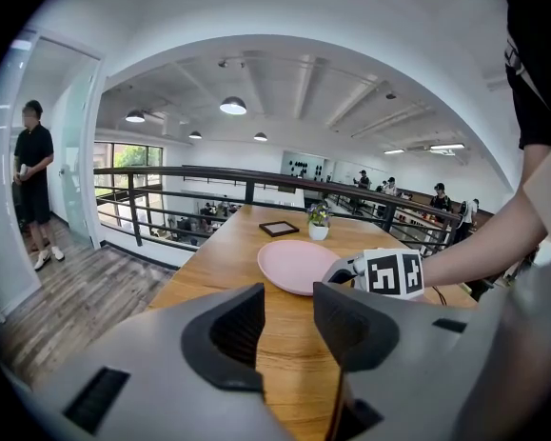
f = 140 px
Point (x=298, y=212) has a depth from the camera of 96 cm.
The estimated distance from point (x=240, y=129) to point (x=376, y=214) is 587 cm.
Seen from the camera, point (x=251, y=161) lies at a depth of 588 cm.
